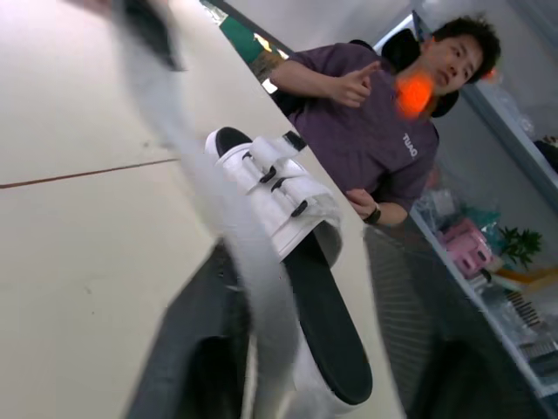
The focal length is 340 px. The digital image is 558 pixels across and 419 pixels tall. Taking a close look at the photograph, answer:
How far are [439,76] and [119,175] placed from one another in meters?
0.924

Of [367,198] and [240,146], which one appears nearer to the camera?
[240,146]

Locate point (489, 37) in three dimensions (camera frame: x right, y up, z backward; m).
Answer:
(0.539, 0.441, -0.883)

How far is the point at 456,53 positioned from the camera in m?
0.895

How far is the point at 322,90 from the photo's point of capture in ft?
2.869

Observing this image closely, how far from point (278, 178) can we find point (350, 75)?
675 millimetres

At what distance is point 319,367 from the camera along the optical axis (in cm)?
23.3

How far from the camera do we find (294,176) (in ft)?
0.913

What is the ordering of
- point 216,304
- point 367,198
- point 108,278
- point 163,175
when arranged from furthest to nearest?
point 367,198 > point 163,175 > point 108,278 > point 216,304

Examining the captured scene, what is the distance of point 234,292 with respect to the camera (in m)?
0.066

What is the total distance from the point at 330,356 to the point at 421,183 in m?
0.851

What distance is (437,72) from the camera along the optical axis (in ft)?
2.980

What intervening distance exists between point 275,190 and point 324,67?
2.496 feet

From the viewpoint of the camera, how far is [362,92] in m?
0.849

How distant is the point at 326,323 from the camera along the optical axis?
0.266 meters

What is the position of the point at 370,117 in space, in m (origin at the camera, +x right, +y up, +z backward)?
(0.237, 0.243, -0.916)

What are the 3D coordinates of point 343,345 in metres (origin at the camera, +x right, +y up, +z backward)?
(0.048, -0.106, -0.266)

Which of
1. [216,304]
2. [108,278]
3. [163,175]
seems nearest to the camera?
[216,304]

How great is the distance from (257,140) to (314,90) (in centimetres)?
64.8

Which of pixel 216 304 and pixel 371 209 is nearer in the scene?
pixel 216 304

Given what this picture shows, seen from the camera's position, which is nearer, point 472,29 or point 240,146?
point 240,146

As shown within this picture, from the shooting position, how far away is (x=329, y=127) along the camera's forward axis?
90.9cm

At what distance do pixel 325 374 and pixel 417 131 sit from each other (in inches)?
33.77
